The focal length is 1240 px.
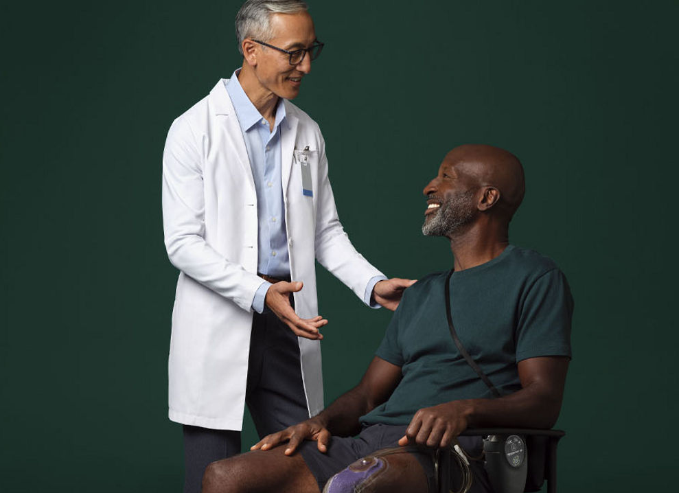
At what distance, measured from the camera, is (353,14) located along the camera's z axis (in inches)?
260

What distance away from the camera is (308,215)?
3740 mm

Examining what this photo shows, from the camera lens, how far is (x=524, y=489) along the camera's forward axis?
3.06 meters

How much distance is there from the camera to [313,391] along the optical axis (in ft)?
12.2

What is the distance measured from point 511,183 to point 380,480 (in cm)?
93

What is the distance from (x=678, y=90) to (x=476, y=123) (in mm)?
1077

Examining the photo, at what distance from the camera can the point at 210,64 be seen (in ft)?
21.9

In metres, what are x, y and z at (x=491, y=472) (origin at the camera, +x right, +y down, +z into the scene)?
(0.37, 0.54, 3.01)

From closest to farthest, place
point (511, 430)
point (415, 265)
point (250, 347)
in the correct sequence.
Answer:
point (511, 430), point (250, 347), point (415, 265)

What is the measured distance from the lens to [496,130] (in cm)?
647

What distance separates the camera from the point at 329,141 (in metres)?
6.56

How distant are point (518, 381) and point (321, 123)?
3.65 m

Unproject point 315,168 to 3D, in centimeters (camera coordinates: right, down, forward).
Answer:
(-7, -24, 381)

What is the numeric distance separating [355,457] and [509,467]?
37 centimetres

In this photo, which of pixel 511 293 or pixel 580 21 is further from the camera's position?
pixel 580 21

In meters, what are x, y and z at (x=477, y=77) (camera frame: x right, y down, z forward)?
(0.72, -0.88, 6.52)

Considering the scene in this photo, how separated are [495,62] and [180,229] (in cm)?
339

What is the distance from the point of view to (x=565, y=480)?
545cm

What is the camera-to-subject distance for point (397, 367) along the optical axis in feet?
10.9

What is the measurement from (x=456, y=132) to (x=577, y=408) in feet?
5.05

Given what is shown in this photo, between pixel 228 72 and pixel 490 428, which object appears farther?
pixel 228 72

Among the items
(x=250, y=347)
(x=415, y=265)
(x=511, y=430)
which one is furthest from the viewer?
(x=415, y=265)

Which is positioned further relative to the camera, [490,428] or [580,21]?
[580,21]
